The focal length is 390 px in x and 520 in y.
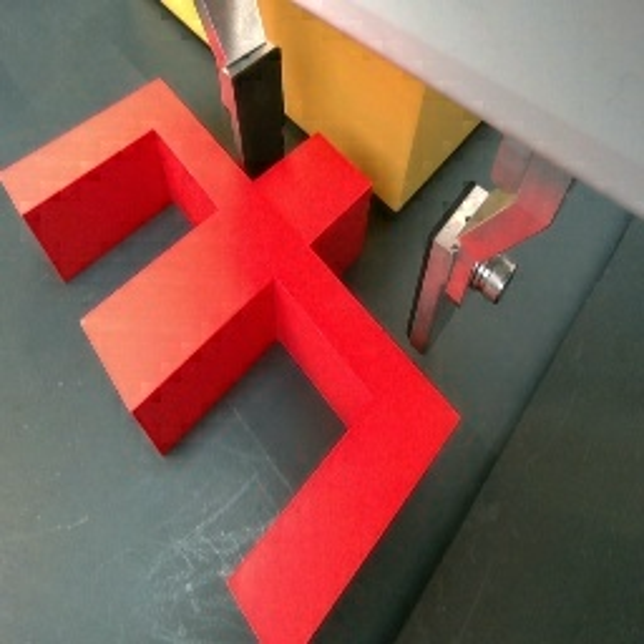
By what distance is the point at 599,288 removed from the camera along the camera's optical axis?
151 mm

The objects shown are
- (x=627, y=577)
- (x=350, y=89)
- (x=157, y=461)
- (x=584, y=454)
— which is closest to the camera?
(x=627, y=577)

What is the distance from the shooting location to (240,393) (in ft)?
0.463

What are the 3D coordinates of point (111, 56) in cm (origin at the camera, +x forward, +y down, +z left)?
(21.8, -11.2, 11.4)

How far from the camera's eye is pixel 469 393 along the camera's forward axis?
0.474 feet

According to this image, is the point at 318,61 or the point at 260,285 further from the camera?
the point at 318,61

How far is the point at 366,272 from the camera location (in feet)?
0.540

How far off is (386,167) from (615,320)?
0.093 meters

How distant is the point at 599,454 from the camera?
4.19 inches

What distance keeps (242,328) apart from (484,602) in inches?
3.50

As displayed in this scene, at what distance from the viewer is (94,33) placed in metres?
0.227

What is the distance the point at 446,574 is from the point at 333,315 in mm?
64

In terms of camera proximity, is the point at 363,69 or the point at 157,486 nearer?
the point at 157,486

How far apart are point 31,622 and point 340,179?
141 mm

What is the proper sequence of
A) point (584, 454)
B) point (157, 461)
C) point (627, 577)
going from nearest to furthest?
point (627, 577), point (584, 454), point (157, 461)

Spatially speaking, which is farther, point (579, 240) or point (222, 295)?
point (579, 240)

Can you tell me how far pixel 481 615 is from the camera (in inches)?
3.78

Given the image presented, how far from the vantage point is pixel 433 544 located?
12.3 cm

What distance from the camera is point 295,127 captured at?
0.654 ft

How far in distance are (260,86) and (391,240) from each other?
0.235 feet

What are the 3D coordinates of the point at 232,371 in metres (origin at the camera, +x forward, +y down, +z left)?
(0.137, 0.013, 0.029)

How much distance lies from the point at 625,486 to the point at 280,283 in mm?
101

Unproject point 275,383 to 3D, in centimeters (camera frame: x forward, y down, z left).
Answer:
(14.3, 1.7, 1.4)
